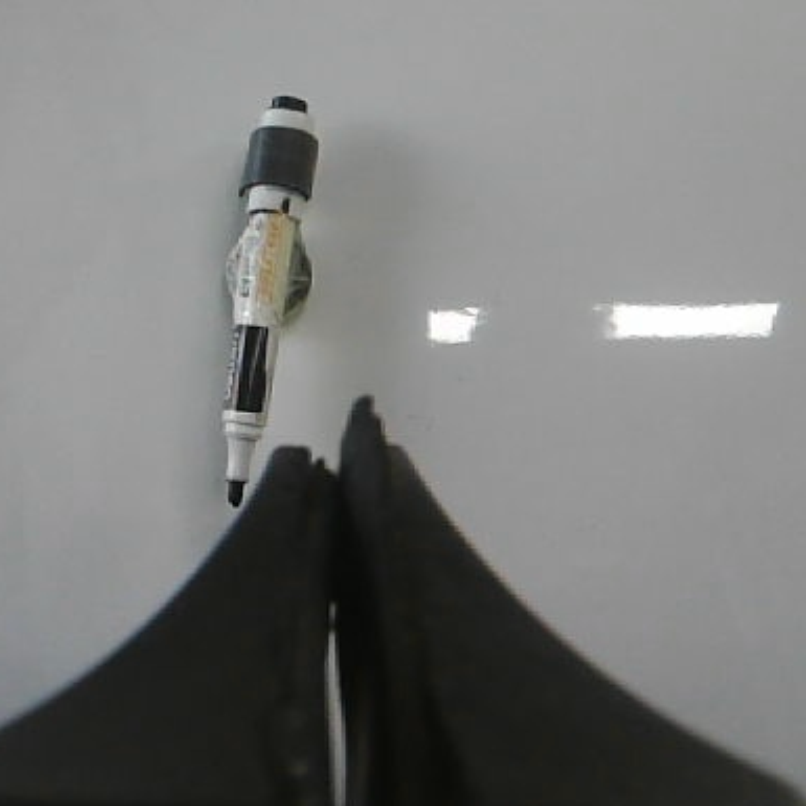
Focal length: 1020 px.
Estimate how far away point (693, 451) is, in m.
0.360
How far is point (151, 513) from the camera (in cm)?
35.8
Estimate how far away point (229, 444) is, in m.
0.336
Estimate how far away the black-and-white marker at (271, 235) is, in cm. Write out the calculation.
Physical size: about 11.3 cm
Edge pixels: (262, 427), (278, 96)
Size in the image = sqrt((278 - 262)^2 + (427 - 96)^2) = 331 px
Distance = focal length * physical size / size in the image = 1020 * 11.3 / 331 = 34.8 cm
